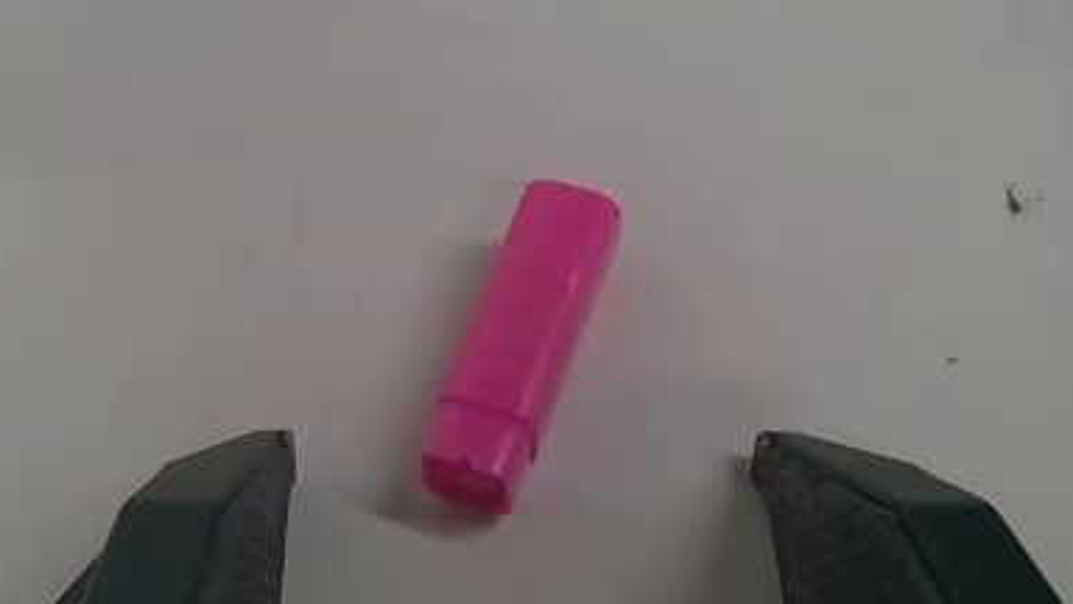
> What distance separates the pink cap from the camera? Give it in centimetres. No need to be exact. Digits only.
10
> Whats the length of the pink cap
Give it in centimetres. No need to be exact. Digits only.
3
